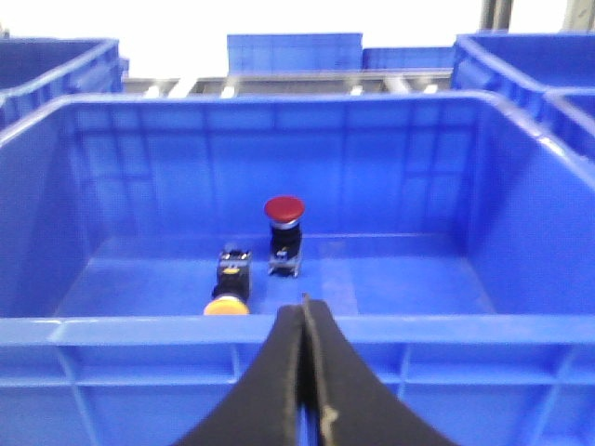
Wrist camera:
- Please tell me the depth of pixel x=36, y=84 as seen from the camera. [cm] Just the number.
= 49.3
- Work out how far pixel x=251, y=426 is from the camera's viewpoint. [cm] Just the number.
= 6.6
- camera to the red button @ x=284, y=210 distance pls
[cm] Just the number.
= 42.8
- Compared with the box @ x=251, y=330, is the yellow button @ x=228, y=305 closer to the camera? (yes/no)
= No.
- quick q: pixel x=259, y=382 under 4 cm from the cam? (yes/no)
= No.
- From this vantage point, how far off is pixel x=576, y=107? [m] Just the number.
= 0.433
